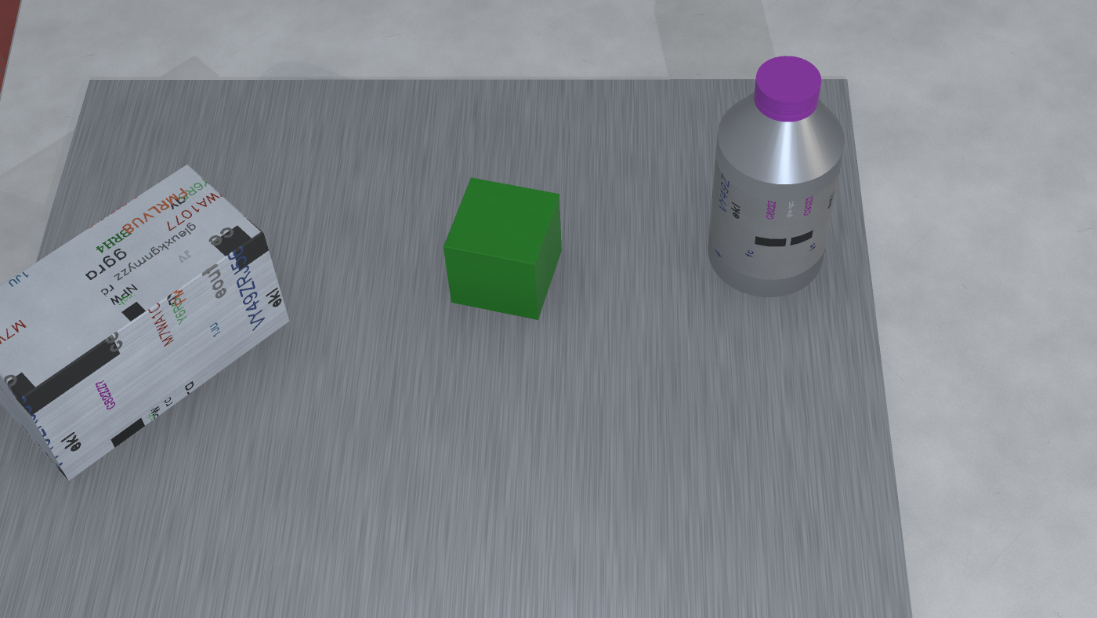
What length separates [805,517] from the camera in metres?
0.699

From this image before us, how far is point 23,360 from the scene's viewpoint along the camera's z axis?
67.7 centimetres

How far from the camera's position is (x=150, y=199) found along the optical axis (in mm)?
731

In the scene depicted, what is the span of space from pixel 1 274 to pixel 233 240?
0.558ft

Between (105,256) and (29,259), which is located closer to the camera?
(105,256)

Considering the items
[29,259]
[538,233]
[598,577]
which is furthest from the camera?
[29,259]

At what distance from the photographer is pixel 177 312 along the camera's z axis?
707 millimetres

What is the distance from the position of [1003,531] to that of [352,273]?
1.155 feet

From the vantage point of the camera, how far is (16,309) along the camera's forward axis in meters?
0.694

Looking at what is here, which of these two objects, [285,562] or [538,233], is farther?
[538,233]

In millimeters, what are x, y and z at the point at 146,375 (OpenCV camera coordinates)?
(-192, 32, 718)

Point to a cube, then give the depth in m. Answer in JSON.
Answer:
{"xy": [503, 248], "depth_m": 0.740}

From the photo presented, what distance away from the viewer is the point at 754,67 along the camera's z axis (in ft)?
2.881

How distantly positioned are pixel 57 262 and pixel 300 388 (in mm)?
131

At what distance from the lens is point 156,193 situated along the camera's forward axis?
734 millimetres

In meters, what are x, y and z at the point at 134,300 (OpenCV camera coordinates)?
(-0.192, -0.004, 0.695)

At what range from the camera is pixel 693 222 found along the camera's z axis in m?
0.807

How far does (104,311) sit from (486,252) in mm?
183

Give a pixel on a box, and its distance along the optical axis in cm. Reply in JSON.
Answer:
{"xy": [133, 318], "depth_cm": 68.9}
